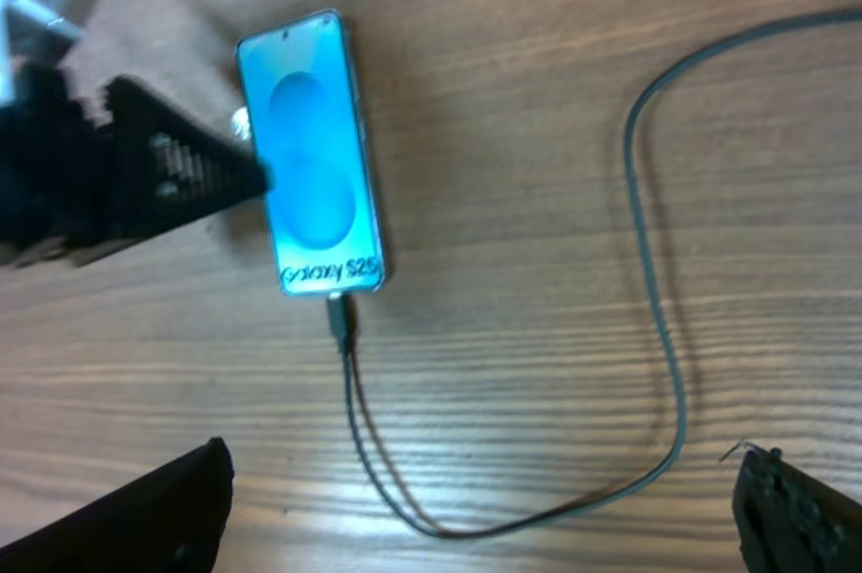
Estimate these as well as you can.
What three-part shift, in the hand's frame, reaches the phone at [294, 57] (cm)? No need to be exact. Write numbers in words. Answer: Ten centimetres left, seven centimetres up and twenty-three centimetres forward
